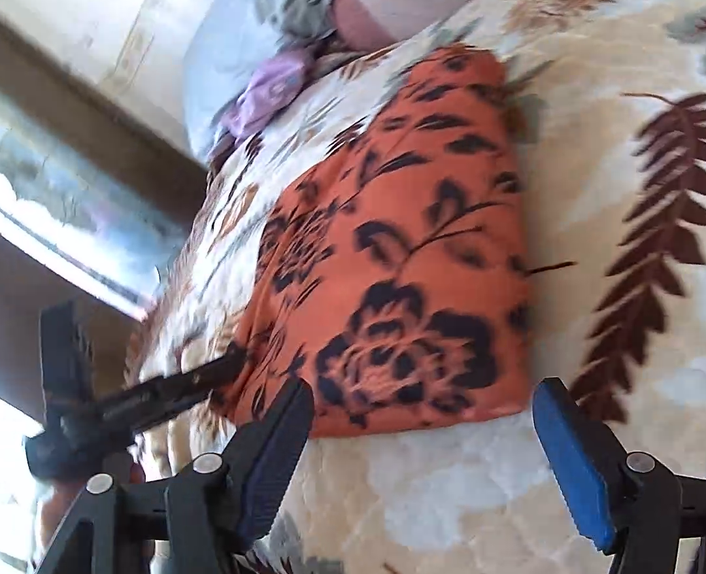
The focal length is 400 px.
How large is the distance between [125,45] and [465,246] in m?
1.428

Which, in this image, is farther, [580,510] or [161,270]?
[161,270]

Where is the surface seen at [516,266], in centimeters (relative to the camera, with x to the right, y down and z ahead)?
(6.8, -0.8, 16.0)

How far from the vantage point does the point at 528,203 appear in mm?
211

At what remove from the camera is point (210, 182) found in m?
0.964

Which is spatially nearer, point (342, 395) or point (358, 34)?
point (342, 395)

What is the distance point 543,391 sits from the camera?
0.331 feet

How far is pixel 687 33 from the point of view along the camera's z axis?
0.547 ft

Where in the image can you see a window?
(21, 179)

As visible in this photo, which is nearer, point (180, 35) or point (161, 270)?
point (180, 35)

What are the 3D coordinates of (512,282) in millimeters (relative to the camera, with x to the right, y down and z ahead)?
(65, -1, 156)

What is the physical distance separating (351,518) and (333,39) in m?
0.770

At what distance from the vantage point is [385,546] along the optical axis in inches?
6.84

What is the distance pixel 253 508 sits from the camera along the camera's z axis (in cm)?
7.4

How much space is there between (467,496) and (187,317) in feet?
1.807

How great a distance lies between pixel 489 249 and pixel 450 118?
9.1cm

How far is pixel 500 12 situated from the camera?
0.388 metres

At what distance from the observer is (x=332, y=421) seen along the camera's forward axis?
195 mm
